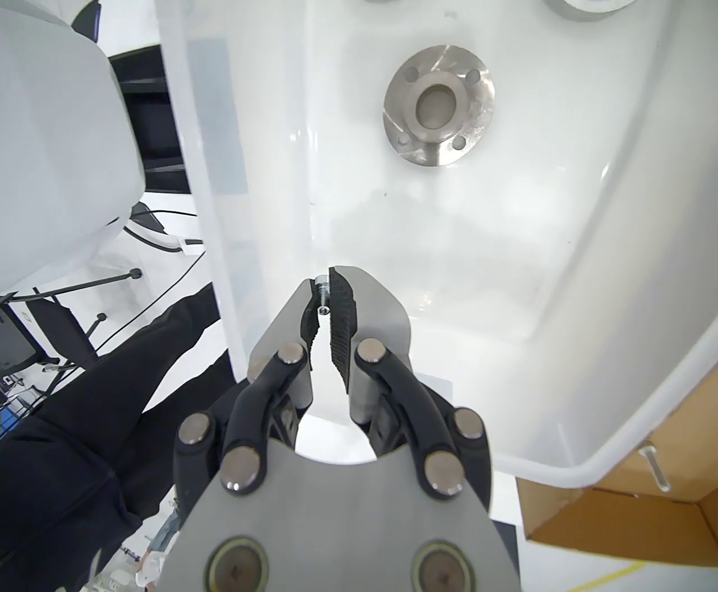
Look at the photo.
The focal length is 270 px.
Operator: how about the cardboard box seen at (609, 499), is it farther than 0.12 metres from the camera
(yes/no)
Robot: yes
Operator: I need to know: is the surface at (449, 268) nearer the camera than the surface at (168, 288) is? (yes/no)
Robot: yes
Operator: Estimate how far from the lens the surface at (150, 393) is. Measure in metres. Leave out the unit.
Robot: 0.695
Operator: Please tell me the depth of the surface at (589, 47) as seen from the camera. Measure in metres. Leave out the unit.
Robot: 0.112
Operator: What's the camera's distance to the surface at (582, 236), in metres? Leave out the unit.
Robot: 0.155
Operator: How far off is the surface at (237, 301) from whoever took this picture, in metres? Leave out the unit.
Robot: 0.139
